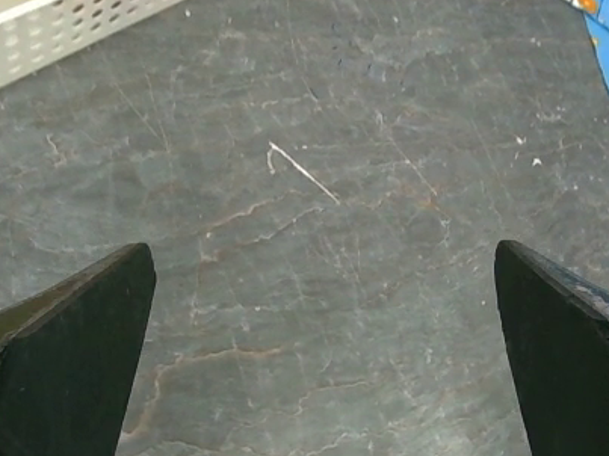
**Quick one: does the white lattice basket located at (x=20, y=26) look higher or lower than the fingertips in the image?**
Higher.

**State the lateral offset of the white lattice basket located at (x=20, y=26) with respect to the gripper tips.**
17.1 cm left.

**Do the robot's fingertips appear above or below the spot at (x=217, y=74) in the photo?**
Below.

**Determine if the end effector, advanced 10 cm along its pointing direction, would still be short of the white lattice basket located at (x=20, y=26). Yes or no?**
Yes.

